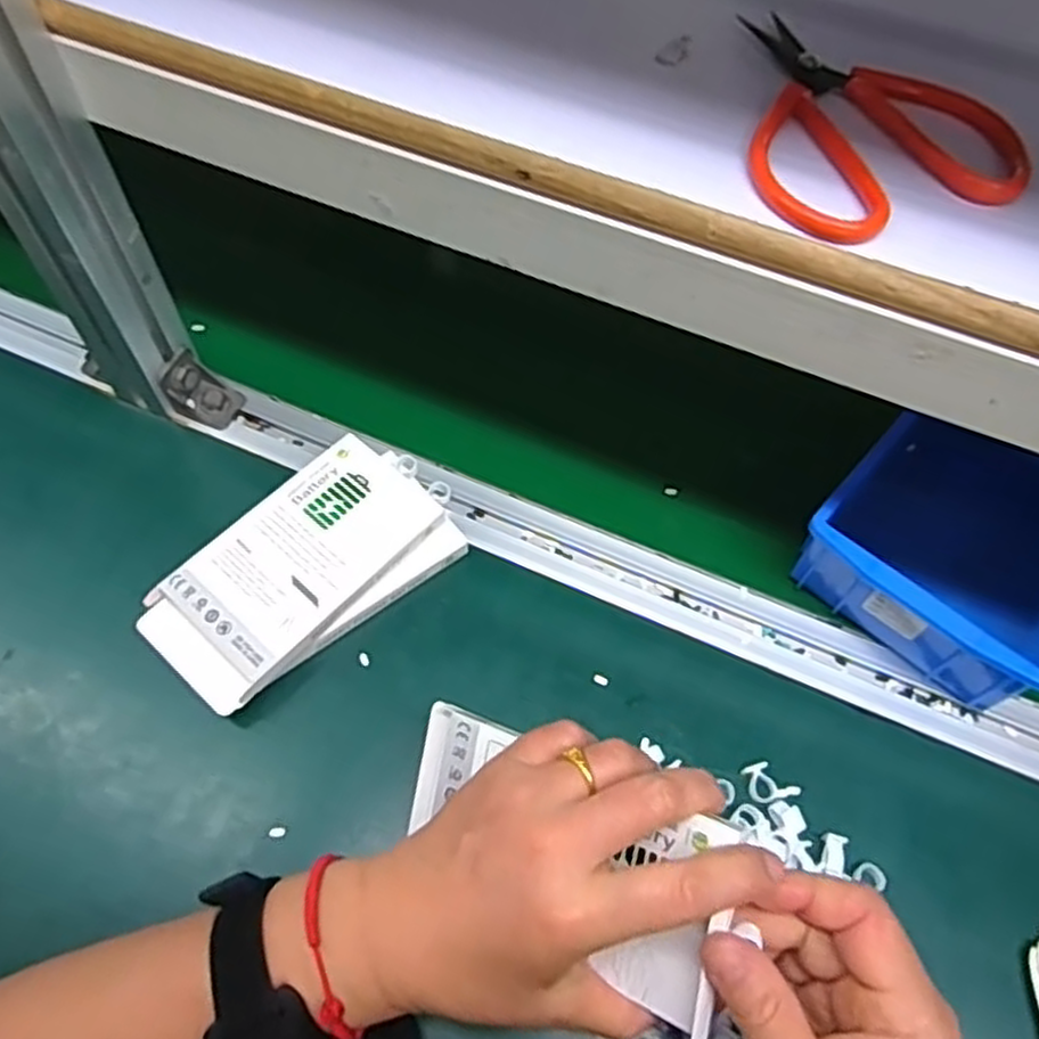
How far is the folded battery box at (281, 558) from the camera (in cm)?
43.9
